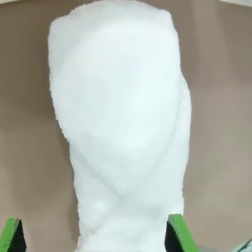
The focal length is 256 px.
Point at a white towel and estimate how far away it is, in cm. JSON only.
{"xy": [123, 155], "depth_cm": 13.7}
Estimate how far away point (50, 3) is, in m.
0.167
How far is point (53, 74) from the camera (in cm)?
14.4
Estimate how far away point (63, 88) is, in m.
0.139
